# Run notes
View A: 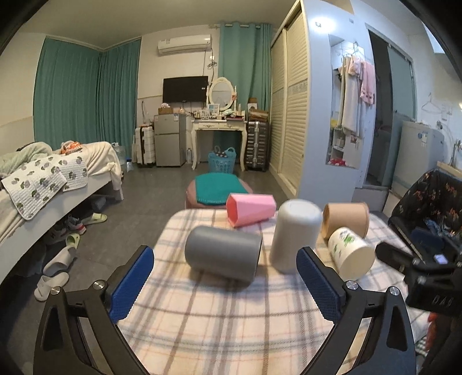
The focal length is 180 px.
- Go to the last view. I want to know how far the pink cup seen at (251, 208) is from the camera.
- approximately 0.354 m
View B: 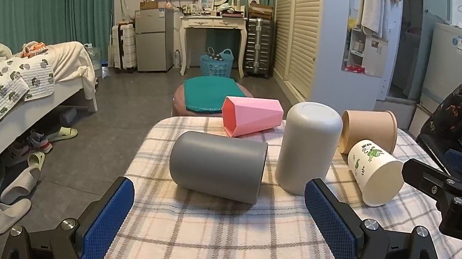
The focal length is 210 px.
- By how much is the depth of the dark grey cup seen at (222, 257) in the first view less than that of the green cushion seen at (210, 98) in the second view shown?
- 0.414 m
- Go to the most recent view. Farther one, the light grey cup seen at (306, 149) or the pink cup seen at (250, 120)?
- the pink cup
